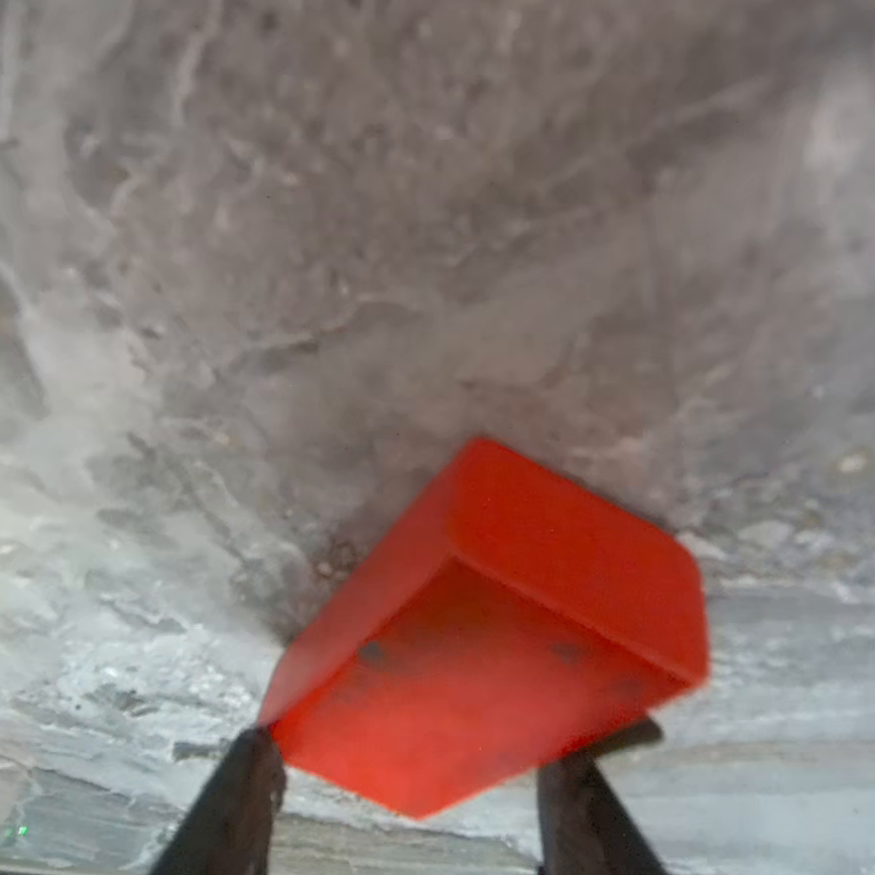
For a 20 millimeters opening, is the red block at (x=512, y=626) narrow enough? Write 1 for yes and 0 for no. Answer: 0
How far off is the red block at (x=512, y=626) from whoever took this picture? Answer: 65 millimeters
